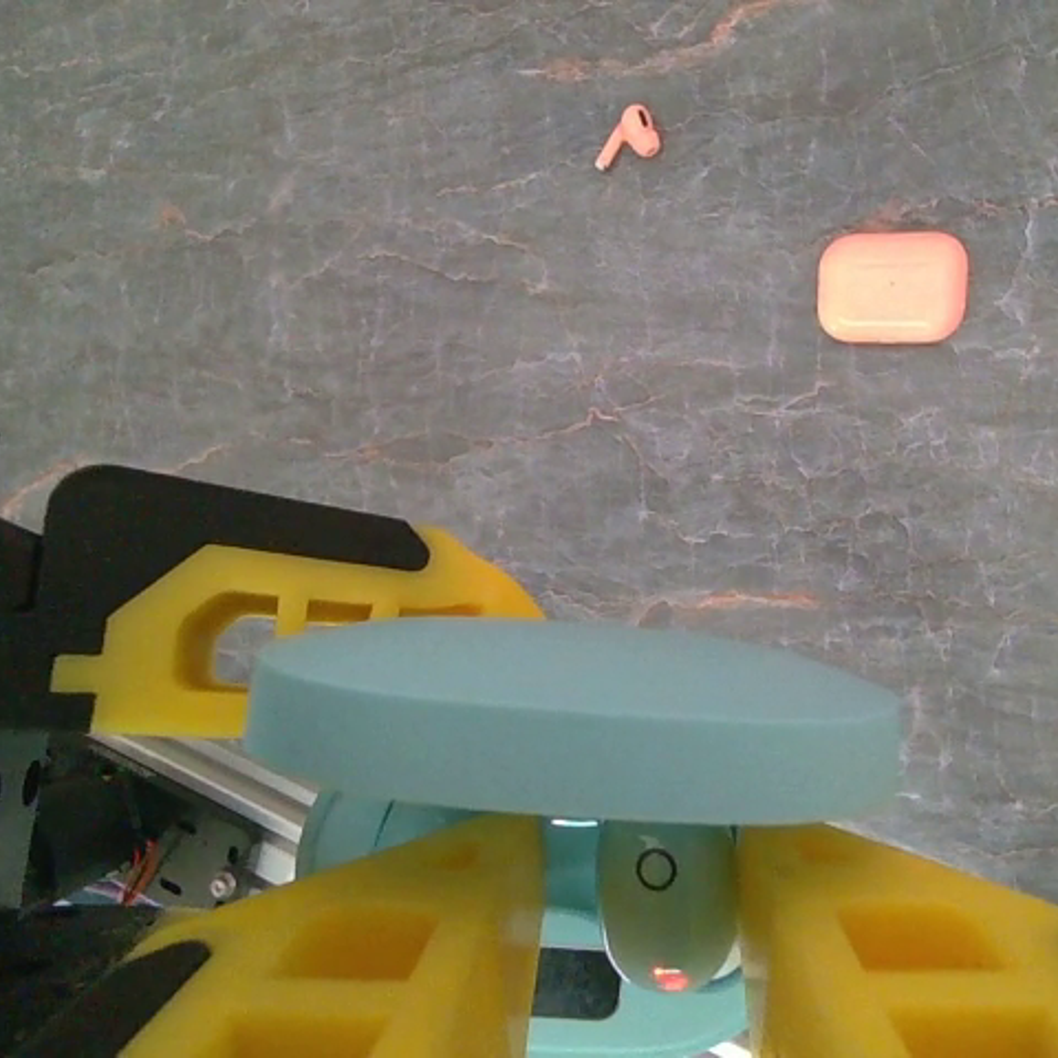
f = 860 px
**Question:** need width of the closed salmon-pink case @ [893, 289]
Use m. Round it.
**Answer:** ~0.06m

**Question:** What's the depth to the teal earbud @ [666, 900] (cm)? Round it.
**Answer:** ~9cm

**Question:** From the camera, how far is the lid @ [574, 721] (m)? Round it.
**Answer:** ~0.06m

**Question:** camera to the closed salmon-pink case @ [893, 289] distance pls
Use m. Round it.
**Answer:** ~0.35m

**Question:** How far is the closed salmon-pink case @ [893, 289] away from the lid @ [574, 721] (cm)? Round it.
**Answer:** ~33cm

